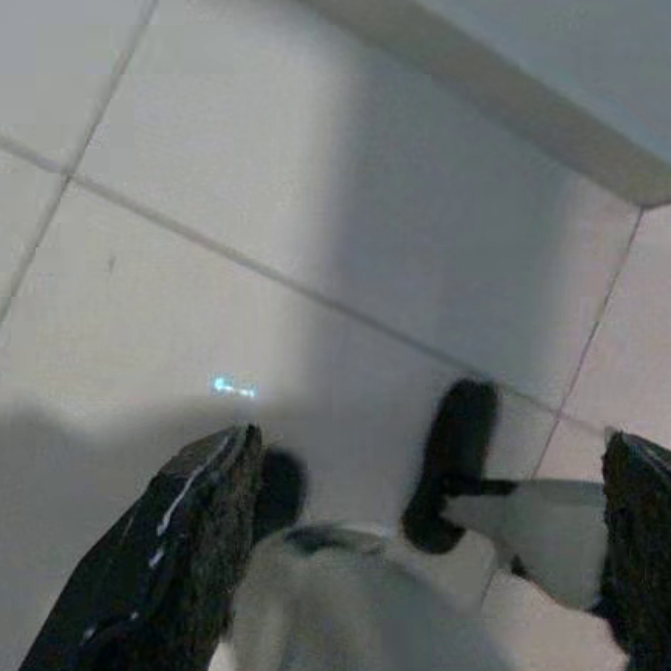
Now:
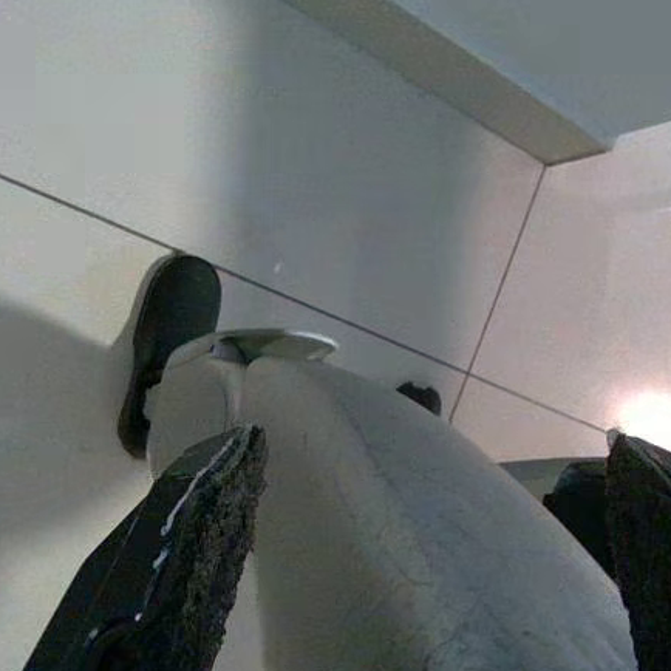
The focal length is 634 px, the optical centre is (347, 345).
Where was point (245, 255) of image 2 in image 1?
[342, 285]
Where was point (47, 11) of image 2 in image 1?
[184, 69]
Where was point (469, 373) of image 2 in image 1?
[560, 415]
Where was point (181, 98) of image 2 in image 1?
[293, 142]
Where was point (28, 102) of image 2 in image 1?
[162, 145]
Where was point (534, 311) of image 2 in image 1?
[629, 355]
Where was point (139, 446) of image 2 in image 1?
hidden
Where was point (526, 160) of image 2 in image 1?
[622, 205]
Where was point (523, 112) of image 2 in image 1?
[618, 158]
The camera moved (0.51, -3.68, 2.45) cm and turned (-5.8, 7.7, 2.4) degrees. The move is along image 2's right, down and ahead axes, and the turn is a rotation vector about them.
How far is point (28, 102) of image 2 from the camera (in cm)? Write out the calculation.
In image 1: (162, 145)
Lens distortion: small
Corrected for the turn = (162, 145) rotated by (5.8, -7.7, -2.4) degrees = (45, 70)
Parallax in y = 70 − 102 = -32 px
Pixels from centre = 70 − 345 = -275 px
Depth = (focal length × move down − pixels from centre × move ahead) / parallax = (634 × (-3.68) − (-275) × 2.45) / (-32) = (-2333.12 − (-673.75)) / (-32) = -1659.37 / (-32) = 51.9 cm
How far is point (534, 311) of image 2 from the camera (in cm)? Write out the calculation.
In image 1: (629, 355)
Lens distortion: small
Corrected for the turn = (629, 355) rotated by (5.8, -7.7, -2.4) degrees = (532, 282)
Parallax in y = 282 − 311 = -29 px
Pixels from centre = 282 − 345 = -63 px
Depth = (focal length × move down − pixels from centre × move ahead) / parallax = (634 × (-3.68) − (-63) × 2.45) / (-29) = (-2333.12 − (-154.35)) / (-29) = -2178.77 / (-29) = 75.1 cm
